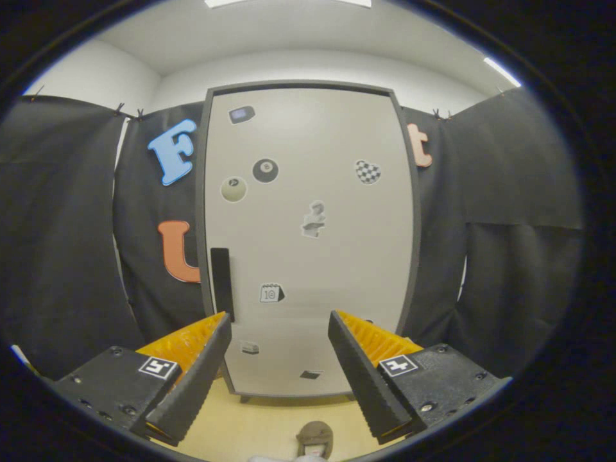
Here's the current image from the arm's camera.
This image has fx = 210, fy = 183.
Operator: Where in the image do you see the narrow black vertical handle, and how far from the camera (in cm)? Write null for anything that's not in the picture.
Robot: (x=220, y=282), 34.4cm
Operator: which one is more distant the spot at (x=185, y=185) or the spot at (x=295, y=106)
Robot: Probably the spot at (x=185, y=185).
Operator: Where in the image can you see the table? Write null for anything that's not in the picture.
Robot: null
